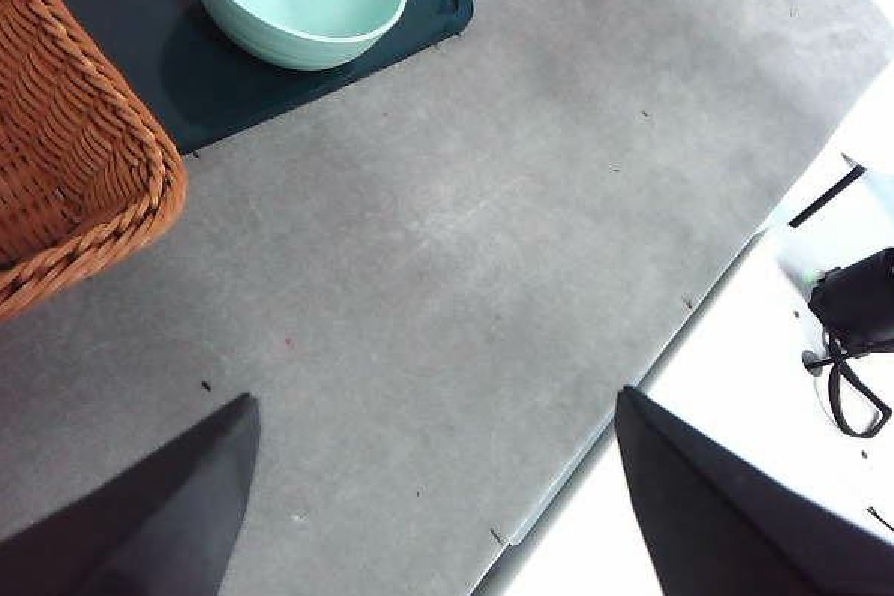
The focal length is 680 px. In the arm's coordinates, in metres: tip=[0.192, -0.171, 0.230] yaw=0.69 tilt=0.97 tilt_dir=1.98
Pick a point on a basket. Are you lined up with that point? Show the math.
Basket: pixel (66, 177)
Spot straight below the gripper: (257, 560)
Gap right in the image ≈ -0.109 m
Gap up in the image ≈ 0.149 m
Image right, in the arm's axes = (cos(yaw), sin(yaw)) = (cos(0.69), sin(0.69)) = (0.771, 0.637)
Image up, in the arm's axes = (-sin(yaw), cos(yaw)) = (-0.637, 0.771)
Move = gap right × image right + gap up × image up = -0.109 × (0.771, 0.637) + 0.149 × (-0.637, 0.771) = (-0.179, 0.045) m
Goal = tip + move = (0.192, -0.171) + (-0.179, 0.045) = (0.013, -0.126) m
Length of the move = √((-0.179)² + 0.045²) = 0.185 m
Lined up (within 0.02 m)? 0.185 ≥ 0.02, so no
